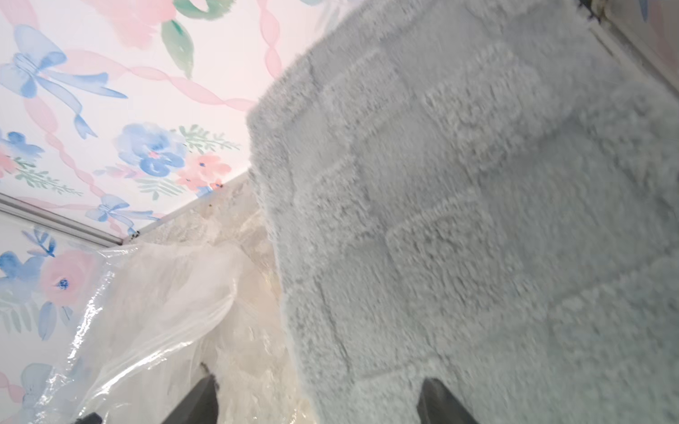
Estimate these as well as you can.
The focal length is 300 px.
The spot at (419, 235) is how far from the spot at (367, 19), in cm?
18.1
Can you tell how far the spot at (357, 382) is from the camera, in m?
0.173
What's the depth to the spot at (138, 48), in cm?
47.8
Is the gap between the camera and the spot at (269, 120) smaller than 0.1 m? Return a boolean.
False
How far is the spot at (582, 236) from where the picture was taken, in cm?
14.1
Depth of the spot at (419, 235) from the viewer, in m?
0.175
